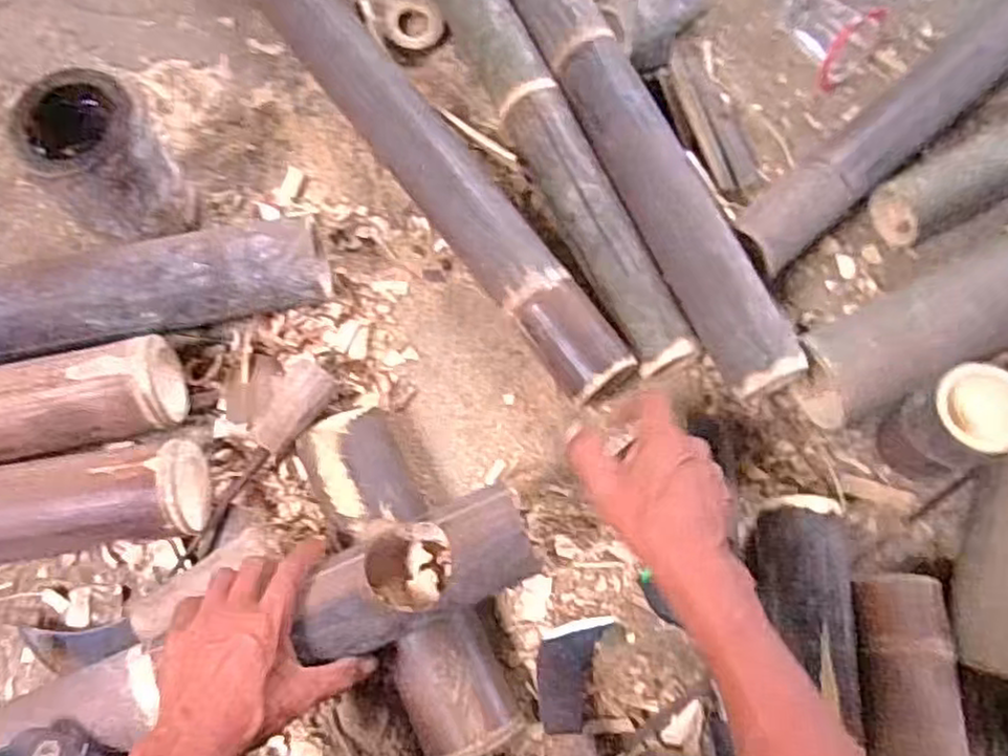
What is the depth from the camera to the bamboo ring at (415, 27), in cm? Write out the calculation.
Edges: (386, 27), (446, 27)
True span across the view ≈ 6.0 cm
Span in the image = 446 - 386 = 60 px
Focal length ≈ 730 px
Distance from the camera = focal length · true span / span in the image = 730 · 6.0 / 60 = 73.0 cm
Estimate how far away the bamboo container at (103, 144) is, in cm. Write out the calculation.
Edges: (51, 73), (143, 239)
True span across the view ≈ 16.1 cm
Span in the image = √((143 - 51)² + (239 - 73)²) = 190 px
Distance from the camera = focal length · true span / span in the image = 730 · 16.1 / 190 = 61.9 cm
